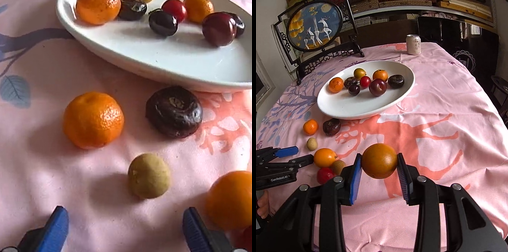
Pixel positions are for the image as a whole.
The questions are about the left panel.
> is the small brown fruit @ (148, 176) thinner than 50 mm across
Yes
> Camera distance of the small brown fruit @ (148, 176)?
11.9 cm
